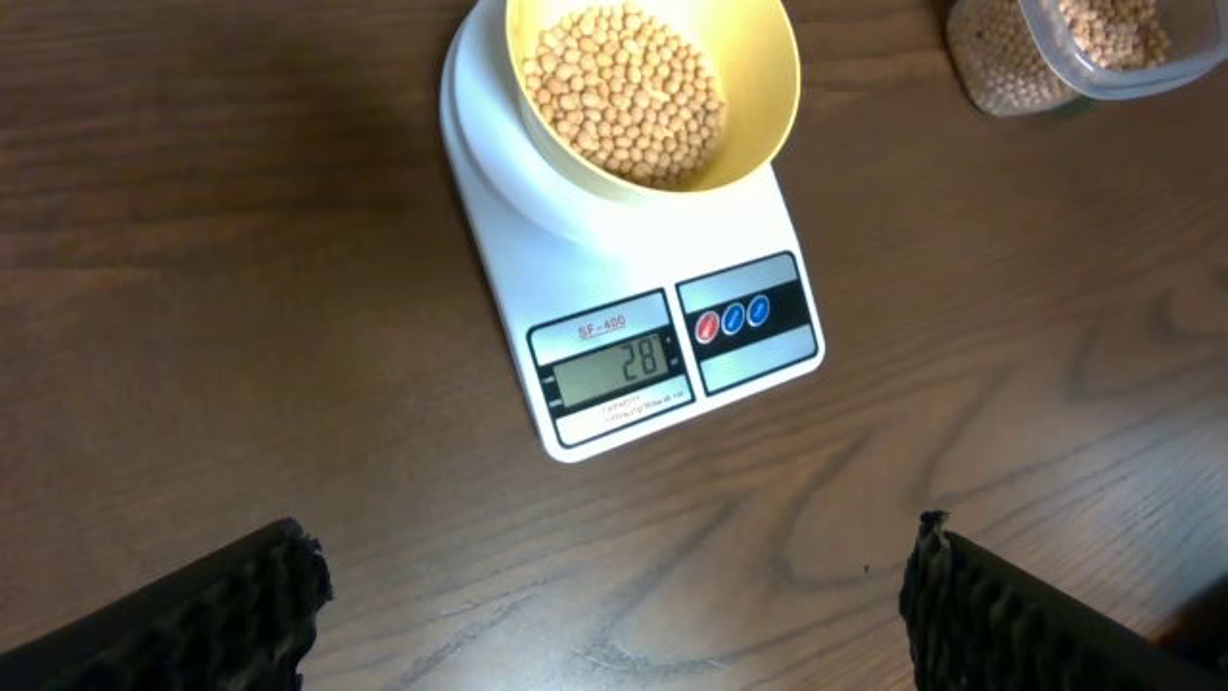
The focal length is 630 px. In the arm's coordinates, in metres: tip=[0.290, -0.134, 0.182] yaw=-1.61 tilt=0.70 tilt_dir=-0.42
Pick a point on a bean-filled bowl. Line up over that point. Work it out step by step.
Bean-filled bowl: at (659, 79)
Going straight down, the gripper lands at: (487, 497)
Gap right in the picture ≈ 0.061 m
Gap up in the picture ≈ 0.183 m
Picture right, in the arm's axes = (cos(yaw), sin(yaw)) = (cos(-1.61), sin(-1.61)) = (-0.039, -0.999)
Picture up, in the arm's axes = (-sin(yaw), cos(yaw)) = (0.999, -0.039)
Move = gap right × picture right + gap up × picture up = 0.061 × (-0.039, -0.999) + 0.183 × (0.999, -0.039) = (0.180, -0.068) m
Goal = tip + move = (0.290, -0.134) + (0.180, -0.068) = (0.470, -0.202) m
Length of the move = √(0.180² + (-0.068)²) = 0.192 m
Lined up to begin with (within 0.02 m)? 0.192 ≥ 0.02, so no
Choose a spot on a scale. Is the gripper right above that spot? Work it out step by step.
Scale: at (655, 298)
Going straight down, the gripper lands at: (487, 497)
Gap right in the picture ≈ 0.070 m
Gap up in the picture ≈ 0.090 m
Picture right, in the arm's axes = (cos(yaw), sin(yaw)) = (cos(-1.61), sin(-1.61)) = (-0.039, -0.999)
Picture up, in the arm's axes = (-sin(yaw), cos(yaw)) = (0.999, -0.039)
Move = gap right × picture right + gap up × picture up = 0.070 × (-0.039, -0.999) + 0.090 × (0.999, -0.039) = (0.087, -0.073) m
Goal = tip + move = (0.290, -0.134) + (0.087, -0.073) = (0.377, -0.207) m
Length of the move = √(0.087² + (-0.073)²) = 0.114 m
Lined up (within 0.02 m)? 0.114 ≥ 0.02, so no
